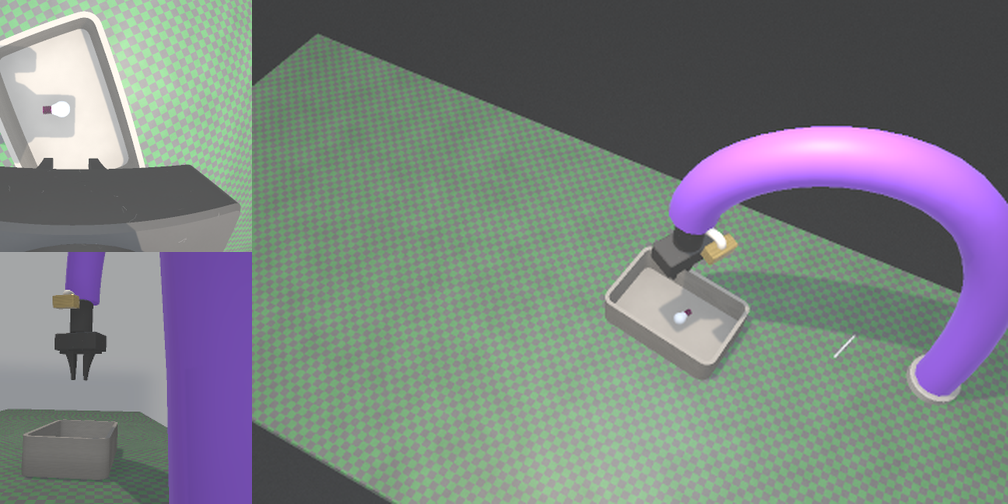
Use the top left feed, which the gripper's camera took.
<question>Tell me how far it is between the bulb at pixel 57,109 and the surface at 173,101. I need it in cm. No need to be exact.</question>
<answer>18 centimetres</answer>
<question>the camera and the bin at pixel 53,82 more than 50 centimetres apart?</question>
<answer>no</answer>
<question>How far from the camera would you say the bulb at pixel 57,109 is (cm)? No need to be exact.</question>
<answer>26 centimetres</answer>
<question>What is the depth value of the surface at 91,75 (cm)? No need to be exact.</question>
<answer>29 centimetres</answer>
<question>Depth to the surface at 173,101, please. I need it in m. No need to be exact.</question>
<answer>0.33 metres</answer>
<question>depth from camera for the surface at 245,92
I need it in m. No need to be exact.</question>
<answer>0.37 metres</answer>
